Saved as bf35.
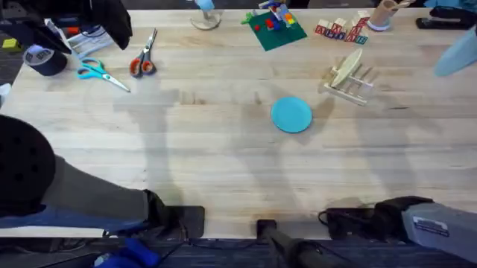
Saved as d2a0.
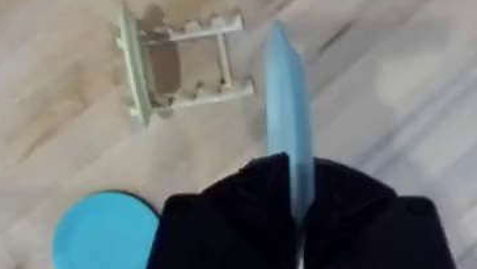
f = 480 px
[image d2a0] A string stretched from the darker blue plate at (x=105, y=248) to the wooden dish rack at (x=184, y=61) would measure 209 mm.
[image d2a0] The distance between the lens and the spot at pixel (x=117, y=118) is 514 mm.
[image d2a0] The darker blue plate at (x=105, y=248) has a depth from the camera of 511 mm.
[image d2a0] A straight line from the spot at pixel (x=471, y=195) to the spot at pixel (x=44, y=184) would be 447 mm long.
